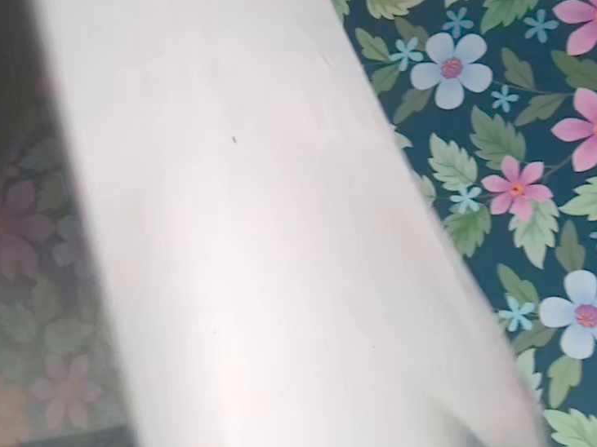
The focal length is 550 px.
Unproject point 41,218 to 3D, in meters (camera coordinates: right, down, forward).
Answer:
(-0.111, -0.002, 0.223)

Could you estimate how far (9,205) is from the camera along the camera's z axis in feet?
0.67

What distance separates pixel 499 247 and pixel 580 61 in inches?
8.51

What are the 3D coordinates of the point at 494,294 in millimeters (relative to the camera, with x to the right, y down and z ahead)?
(220, 80, 647)

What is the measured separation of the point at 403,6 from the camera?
0.71 m

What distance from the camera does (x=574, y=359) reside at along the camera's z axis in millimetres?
622

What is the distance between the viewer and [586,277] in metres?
0.63

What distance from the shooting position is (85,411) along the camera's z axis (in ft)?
0.88

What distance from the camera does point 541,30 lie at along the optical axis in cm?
67.9

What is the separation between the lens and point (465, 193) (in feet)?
2.20

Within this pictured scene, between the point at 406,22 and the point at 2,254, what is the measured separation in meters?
0.61

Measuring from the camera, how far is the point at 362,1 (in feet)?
2.38

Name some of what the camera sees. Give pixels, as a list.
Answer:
- sheet (291,273)
